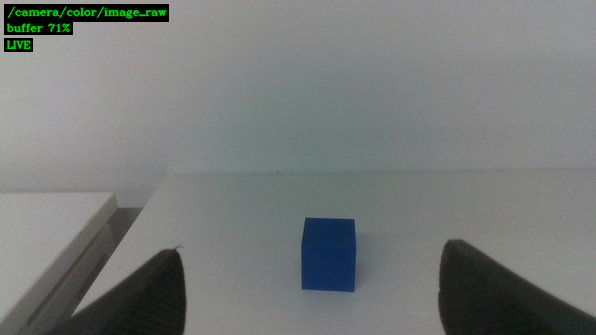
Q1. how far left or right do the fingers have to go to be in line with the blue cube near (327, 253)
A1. 2.4cm right

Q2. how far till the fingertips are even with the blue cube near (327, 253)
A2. 23.0cm

